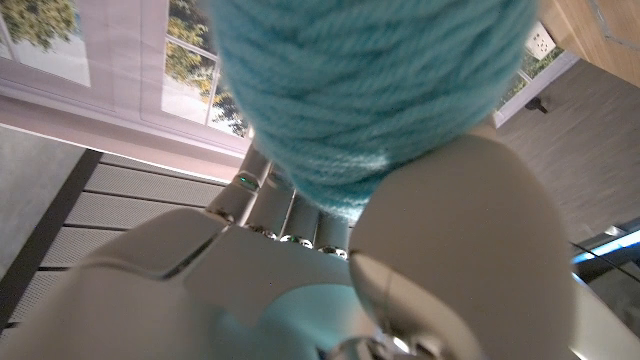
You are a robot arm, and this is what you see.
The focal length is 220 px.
How far is the surface at (567, 110) from the surface at (504, 114)? Round it.
112 cm
The surface at (504, 114) or the surface at (141, 133), farther from camera?
the surface at (504, 114)
Distance of the surface at (141, 93) from camera < 27 cm? True or false?
false
Less than 100 cm from the camera: is that where the surface at (168, 92) is? True or false?
true
Estimate depth: the surface at (567, 110). Round it.
152 cm
So how far is the surface at (141, 133) from the surface at (141, 93)? Round it.
13 cm
How far does the surface at (224, 177) lie from the point of view of this shot? Round it.
86 cm
